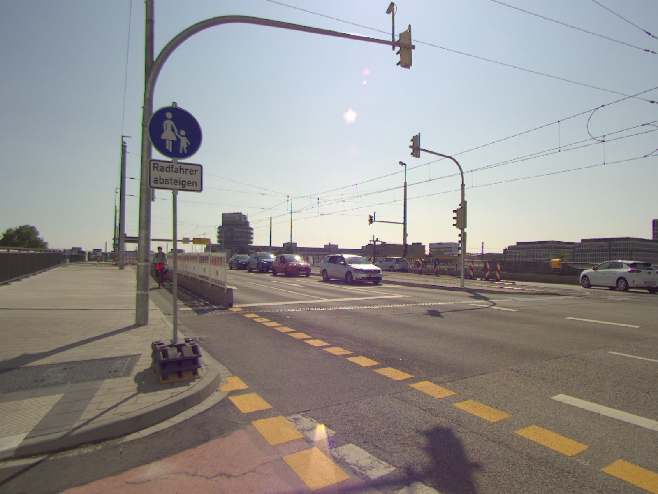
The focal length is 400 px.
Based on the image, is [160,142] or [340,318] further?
[340,318]

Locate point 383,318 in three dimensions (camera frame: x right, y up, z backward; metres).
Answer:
(1.26, -1.57, -9.13)

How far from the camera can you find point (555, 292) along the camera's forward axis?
14.4 meters

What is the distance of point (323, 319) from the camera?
9.20m

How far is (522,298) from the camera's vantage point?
12377 millimetres

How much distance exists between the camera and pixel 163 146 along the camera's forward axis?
4.75 m

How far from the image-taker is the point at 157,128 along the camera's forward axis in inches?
187

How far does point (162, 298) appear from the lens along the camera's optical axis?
12.8 metres

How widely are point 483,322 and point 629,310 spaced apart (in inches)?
186

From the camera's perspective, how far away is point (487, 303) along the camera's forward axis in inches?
445

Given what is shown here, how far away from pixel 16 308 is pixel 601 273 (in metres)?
23.0

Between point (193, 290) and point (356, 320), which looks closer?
point (356, 320)

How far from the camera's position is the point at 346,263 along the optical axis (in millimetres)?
20693

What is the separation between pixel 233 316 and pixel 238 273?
59.6ft

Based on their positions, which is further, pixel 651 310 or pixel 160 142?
pixel 651 310

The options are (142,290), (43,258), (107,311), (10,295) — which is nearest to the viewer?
(142,290)

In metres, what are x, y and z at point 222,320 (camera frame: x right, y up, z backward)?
(-2.32, -1.55, -8.97)

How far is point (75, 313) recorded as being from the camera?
8.39 meters

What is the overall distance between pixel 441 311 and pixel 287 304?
419cm

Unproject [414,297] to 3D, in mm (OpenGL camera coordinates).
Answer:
(2819, -1595, -13222)

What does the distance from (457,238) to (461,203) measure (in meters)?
1.50

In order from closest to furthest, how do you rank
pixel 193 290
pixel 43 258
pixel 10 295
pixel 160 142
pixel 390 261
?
pixel 160 142 → pixel 10 295 → pixel 193 290 → pixel 43 258 → pixel 390 261

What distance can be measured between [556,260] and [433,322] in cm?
3214
